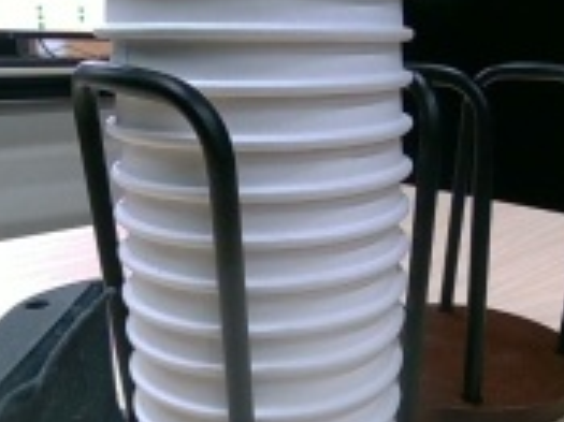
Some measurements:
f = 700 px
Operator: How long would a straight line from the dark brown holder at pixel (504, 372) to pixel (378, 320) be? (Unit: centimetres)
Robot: 11.0 cm
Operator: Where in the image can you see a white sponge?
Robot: White sponge not found
